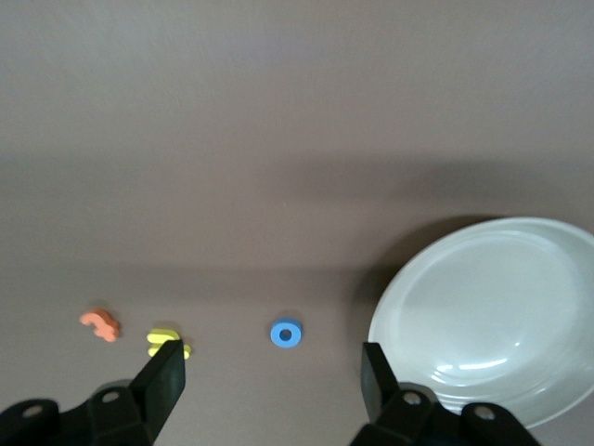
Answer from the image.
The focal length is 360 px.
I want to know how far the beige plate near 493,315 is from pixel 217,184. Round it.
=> Around 10 inches, point to point.
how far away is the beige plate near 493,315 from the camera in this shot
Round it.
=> It's roughly 12 inches from the lens.
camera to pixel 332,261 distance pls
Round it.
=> Looks like 11 inches.
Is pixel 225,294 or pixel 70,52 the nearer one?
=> I'd say pixel 70,52.
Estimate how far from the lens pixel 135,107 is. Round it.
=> It's 10 inches away.
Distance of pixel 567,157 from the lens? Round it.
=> About 10 inches.
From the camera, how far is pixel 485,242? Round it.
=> 11 inches.
